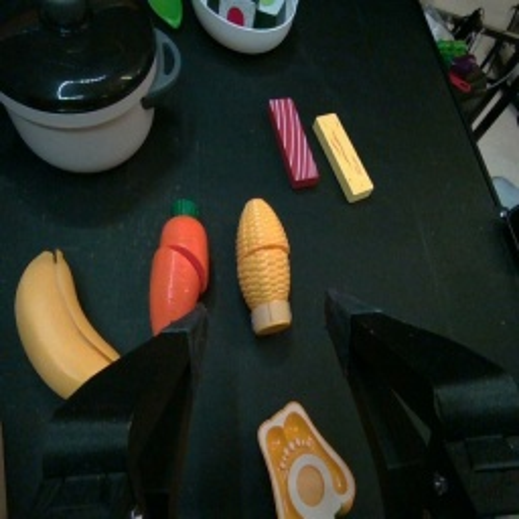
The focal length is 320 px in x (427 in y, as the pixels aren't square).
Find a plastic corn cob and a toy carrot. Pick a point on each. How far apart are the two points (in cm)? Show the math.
Plastic corn cob: at (264, 262), depth: about 21.4 cm
Toy carrot: at (179, 268), depth: about 20.1 cm
Difference in the image plane: about 5.4 cm
Depth difference = 21.4 - 20.1 = 1.3 cm
Straight-line distance = sqrt(difference in the image plane^2 + depth difference^2) = sqrt(5.4^2 + 1.3^2) = 5.6 cm
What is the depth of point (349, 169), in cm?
29.8
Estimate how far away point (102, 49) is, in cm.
20.4
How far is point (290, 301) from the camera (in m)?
0.25
